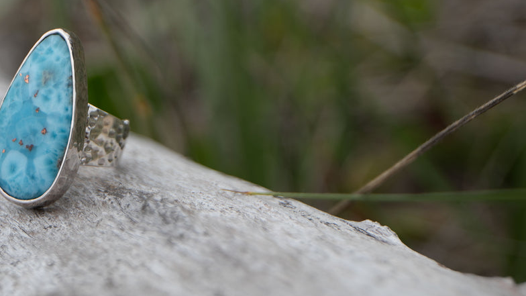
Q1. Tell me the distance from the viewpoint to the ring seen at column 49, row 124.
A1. I'd estimate 12.9cm.

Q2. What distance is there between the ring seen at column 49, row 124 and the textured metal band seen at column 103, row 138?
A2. About 1.1cm, straight-line.

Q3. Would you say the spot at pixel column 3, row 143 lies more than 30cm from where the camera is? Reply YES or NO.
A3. NO

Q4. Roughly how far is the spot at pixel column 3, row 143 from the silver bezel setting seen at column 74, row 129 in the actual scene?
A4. 1.5cm

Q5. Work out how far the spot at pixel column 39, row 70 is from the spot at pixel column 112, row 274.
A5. About 4.3cm apart.

